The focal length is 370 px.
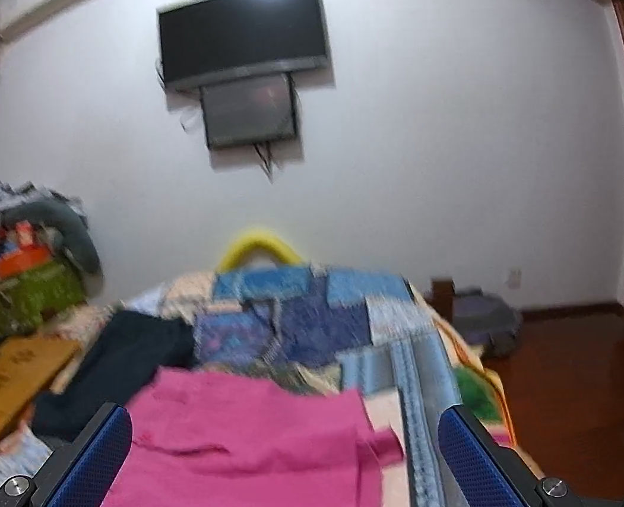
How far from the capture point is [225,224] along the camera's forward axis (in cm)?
167.8

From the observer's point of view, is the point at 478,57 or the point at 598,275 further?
the point at 598,275

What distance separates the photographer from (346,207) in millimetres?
1647

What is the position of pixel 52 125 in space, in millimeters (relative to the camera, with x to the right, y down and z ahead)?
(-1375, -763, 1554)

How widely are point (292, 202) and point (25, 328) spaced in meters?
1.409

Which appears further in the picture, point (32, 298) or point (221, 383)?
point (32, 298)

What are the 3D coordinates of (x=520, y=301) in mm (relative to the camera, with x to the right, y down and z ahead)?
(1127, 220, 1742)

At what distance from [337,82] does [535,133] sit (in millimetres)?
998

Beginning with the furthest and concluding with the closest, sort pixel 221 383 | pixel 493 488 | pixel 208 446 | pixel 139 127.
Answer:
pixel 139 127 → pixel 221 383 → pixel 208 446 → pixel 493 488

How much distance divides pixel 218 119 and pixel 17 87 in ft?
4.521

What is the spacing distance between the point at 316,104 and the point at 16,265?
1.524 m

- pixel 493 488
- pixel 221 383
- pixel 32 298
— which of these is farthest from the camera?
pixel 32 298

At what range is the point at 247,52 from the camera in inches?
55.73

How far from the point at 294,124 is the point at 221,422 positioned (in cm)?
131.3

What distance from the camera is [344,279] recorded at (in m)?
0.905

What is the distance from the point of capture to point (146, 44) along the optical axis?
146.4 cm

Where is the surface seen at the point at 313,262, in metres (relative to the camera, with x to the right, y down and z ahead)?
(0.005, 0.043, 1.716)

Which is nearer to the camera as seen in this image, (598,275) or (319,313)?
(319,313)

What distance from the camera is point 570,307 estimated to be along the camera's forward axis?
5.681ft

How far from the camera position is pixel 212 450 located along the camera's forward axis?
37.1cm

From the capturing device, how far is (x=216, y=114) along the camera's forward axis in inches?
58.30

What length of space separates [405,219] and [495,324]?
0.616m

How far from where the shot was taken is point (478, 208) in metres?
1.628
